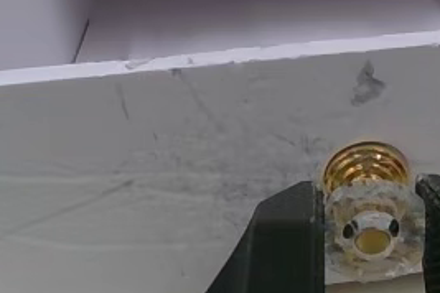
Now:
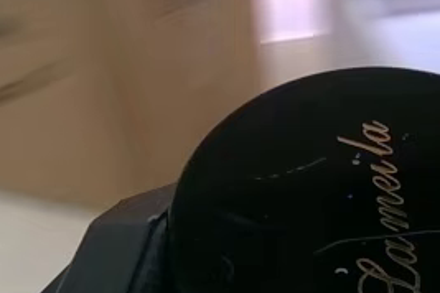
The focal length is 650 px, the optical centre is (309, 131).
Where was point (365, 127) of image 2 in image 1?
moved
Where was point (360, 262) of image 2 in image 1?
moved
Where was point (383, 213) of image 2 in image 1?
moved
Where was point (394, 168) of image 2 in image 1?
moved
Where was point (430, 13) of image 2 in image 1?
out of view
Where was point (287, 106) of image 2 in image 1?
moved
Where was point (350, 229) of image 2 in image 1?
moved
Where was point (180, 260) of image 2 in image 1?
on the gripper
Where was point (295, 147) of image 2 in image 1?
moved
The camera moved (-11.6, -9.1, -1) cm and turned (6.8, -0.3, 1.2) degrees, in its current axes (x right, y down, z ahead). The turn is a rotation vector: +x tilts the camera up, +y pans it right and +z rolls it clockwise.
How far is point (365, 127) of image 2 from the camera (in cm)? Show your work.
Same point in image 1: it moved, so can't triangulate
Depth ≈ 8.4 cm
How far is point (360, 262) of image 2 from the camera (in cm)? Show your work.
Same point in image 1: it moved, so can't triangulate
Depth ≈ 7.0 cm
